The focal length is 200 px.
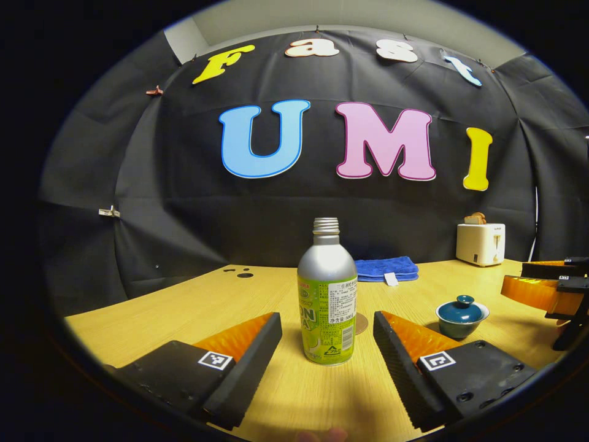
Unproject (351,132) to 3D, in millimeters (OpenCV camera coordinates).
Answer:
(172, -326, 557)

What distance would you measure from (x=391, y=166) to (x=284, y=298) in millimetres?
543

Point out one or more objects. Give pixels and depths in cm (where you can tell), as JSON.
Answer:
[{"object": "water bottle", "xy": [327, 295]}, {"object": "wooden table", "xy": [182, 312], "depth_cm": 32.0}]

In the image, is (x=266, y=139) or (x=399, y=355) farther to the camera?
(x=266, y=139)

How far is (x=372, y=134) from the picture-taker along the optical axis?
0.55m

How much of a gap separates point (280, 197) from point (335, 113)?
0.37 meters

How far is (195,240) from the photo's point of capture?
0.68 meters

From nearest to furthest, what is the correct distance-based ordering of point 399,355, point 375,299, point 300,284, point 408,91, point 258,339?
point 399,355 → point 258,339 → point 300,284 → point 375,299 → point 408,91

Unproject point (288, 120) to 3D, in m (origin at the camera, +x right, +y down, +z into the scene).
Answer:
(-0.033, -0.375, 0.570)

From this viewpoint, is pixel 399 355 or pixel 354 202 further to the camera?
pixel 354 202

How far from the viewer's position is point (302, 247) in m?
0.65

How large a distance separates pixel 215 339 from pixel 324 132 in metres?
0.64

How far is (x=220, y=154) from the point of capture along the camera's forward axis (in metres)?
0.61

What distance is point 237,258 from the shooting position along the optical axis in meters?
0.69

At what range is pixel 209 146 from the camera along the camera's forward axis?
2.014 ft

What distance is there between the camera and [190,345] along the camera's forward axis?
8.1cm

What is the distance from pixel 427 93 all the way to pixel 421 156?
361 mm

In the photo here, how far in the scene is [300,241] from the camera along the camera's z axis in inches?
25.25
